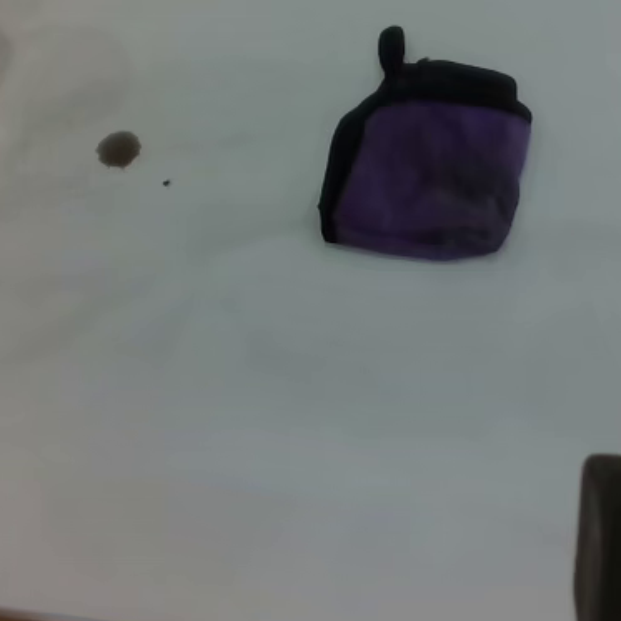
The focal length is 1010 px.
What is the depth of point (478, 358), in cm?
50.8
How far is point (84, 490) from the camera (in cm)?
48.6
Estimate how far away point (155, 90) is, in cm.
61.5
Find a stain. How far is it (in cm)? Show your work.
Location: (120, 147)
Opposite edges: (104, 163), (134, 133)
Size in the image = sqrt((134 - 104)**2 + (163 - 133)**2) = 42 px
Actual size ~ 2.6 cm
Depth = focal length * actual size / size in the image = 1010 * 2.6 / 42 = 62.5 cm
